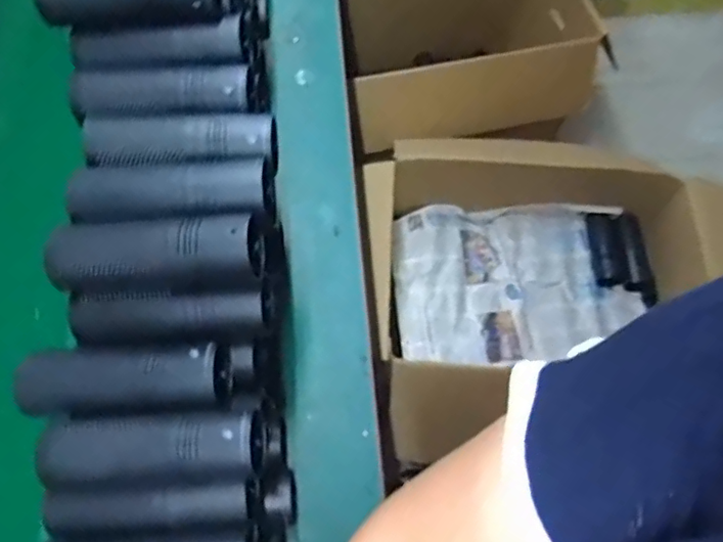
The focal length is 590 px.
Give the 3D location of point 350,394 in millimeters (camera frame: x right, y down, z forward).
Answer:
(-12, 138, 657)

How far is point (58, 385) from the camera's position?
0.47m

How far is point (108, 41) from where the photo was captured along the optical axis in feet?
1.84

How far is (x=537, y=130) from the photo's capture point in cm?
156.1

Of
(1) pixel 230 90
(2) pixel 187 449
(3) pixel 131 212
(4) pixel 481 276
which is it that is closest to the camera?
(2) pixel 187 449

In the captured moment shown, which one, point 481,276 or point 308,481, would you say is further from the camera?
point 481,276

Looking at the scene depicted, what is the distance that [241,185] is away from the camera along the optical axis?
0.49 m

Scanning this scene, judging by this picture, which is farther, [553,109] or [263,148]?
[553,109]

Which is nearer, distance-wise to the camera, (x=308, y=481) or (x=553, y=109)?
(x=308, y=481)

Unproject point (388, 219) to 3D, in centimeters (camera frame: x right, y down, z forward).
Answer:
(5.4, -10.5, 120.2)

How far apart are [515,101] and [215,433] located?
4.121ft

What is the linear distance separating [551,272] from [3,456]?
106.3 cm

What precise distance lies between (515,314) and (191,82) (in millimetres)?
879

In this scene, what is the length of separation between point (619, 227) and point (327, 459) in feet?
3.15

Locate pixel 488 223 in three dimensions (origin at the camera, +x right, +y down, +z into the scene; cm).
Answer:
(28.6, -10.7, 132.7)

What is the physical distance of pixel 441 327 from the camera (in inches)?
47.45

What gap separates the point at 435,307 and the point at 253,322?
763 mm

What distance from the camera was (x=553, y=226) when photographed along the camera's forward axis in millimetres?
1330

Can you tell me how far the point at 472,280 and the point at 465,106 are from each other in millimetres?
514

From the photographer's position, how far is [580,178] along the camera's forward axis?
4.027 feet

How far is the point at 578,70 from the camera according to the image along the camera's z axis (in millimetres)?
1348

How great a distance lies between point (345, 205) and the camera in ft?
2.54

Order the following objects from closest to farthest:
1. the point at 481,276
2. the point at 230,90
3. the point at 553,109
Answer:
1. the point at 230,90
2. the point at 481,276
3. the point at 553,109
